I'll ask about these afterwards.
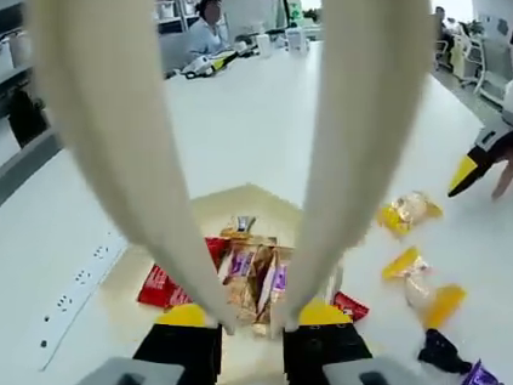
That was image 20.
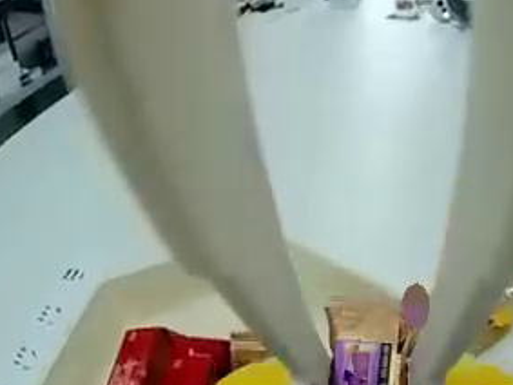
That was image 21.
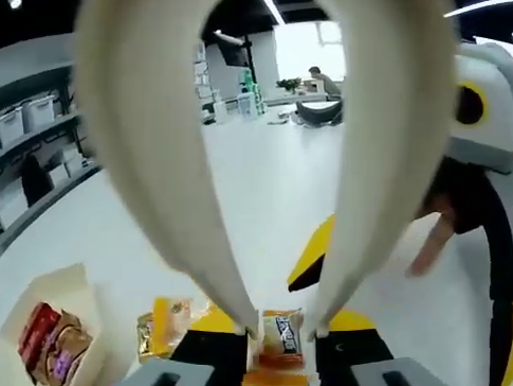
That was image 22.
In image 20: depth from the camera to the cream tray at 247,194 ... 27.2 centimetres.
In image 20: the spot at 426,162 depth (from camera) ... 30.2 centimetres.
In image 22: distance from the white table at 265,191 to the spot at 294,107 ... 105.8 centimetres.
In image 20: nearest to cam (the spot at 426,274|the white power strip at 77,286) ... The spot at 426,274.
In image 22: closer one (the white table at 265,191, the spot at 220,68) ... The white table at 265,191.
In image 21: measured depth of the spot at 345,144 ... 34.8 centimetres.
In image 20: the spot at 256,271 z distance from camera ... 20.1 centimetres.
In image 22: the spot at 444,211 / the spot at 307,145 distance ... 39.2 centimetres.
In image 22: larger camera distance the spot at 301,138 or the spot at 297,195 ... The spot at 301,138.
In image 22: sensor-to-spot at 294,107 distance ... 123.0 centimetres.
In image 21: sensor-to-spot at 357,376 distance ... 9.1 centimetres.
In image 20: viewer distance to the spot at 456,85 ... 255.2 centimetres.
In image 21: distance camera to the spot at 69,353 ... 18.3 centimetres.
